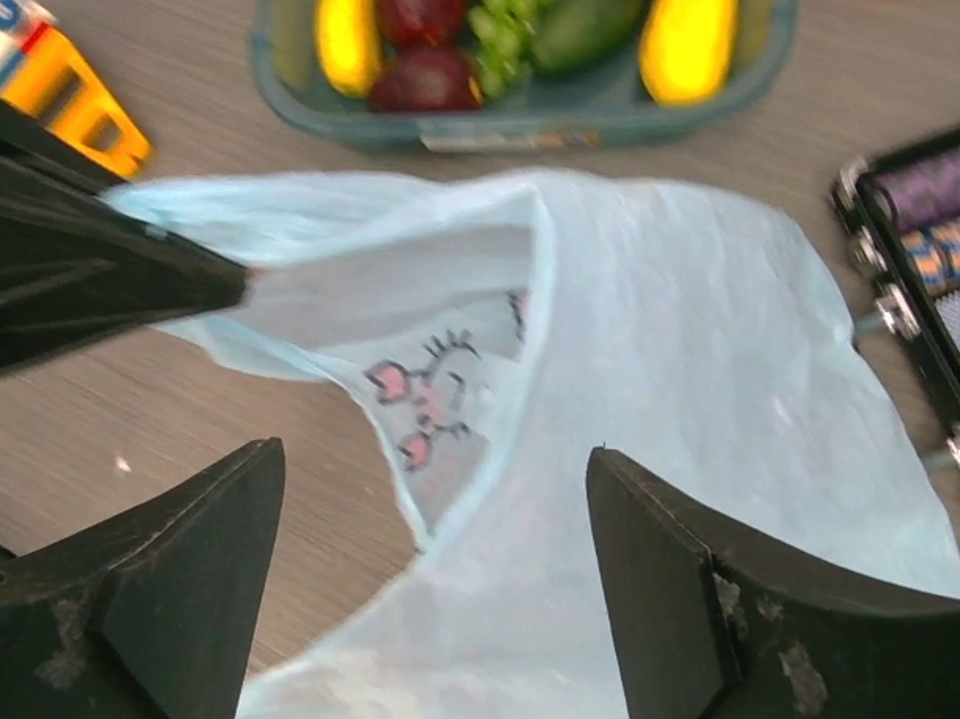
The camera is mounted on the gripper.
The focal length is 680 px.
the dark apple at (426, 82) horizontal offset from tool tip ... 0.4 in to the left
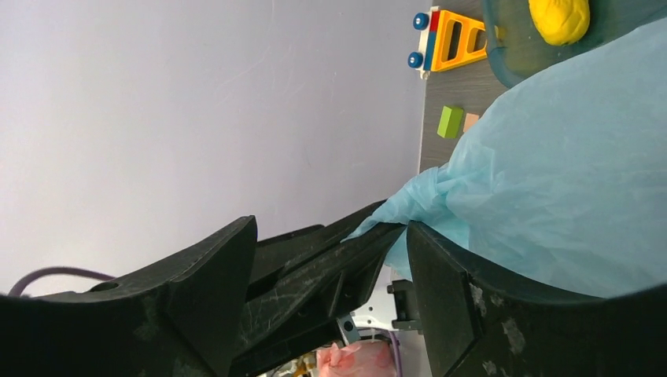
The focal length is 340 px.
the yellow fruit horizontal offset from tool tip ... 9.3 in to the right
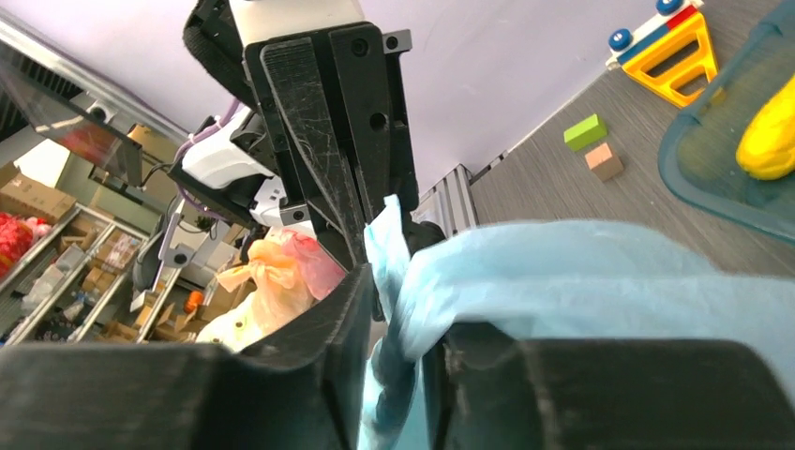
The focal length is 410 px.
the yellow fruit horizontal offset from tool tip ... 12.3 in to the right
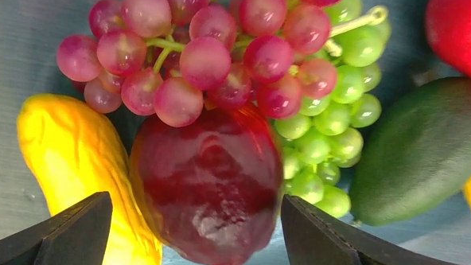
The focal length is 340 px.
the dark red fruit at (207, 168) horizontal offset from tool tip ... 0.2 in to the right
